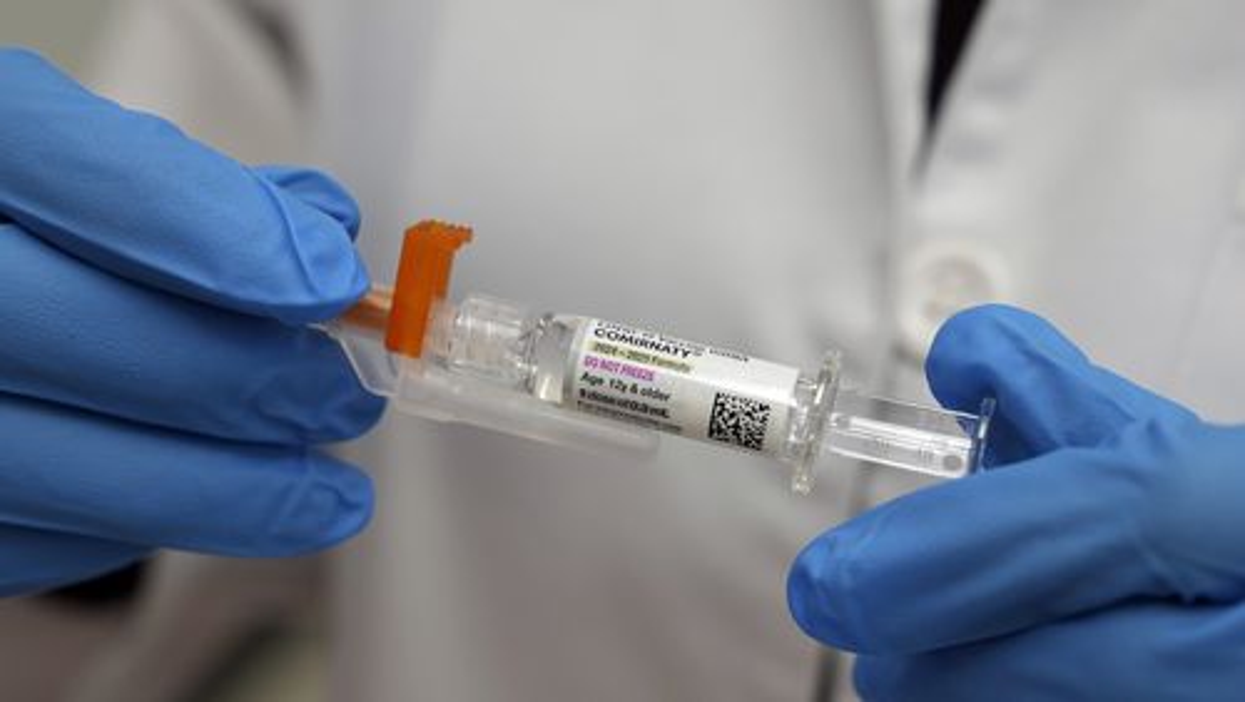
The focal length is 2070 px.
(1) In the real world, how long is the lab coat button?
(A) 4 centimeters (B) 2 centimeters
Solution: B
(2) Find the bigger object: the vaccine syringe @ (621, 382) or the white label on syringe @ (681, 387).
(A) the white label on syringe (B) the vaccine syringe
Solution: B
(3) What's the depth of the vaccine syringe @ (621, 382) in this frame?
(A) 56 centimeters (B) 15 centimeters (C) 29 centimeters
Solution: C
